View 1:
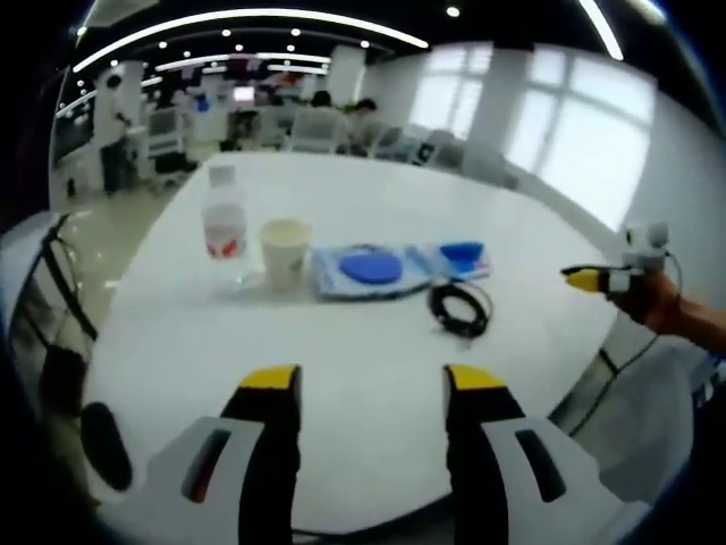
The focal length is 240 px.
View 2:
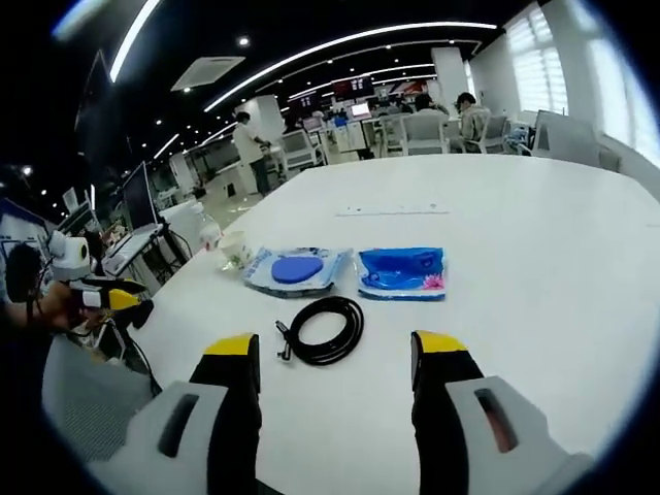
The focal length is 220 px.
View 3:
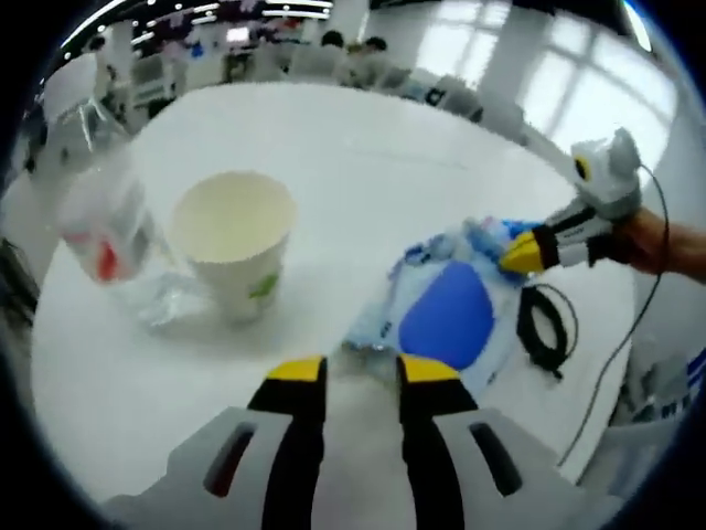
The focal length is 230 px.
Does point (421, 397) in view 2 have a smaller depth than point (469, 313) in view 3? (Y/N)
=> Y.
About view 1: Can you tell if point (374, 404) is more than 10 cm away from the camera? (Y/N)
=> Y.
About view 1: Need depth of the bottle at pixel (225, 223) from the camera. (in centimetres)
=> 23.4 cm.
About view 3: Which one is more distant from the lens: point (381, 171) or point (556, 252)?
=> Point (381, 171).
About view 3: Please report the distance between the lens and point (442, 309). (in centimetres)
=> 17.3 cm.
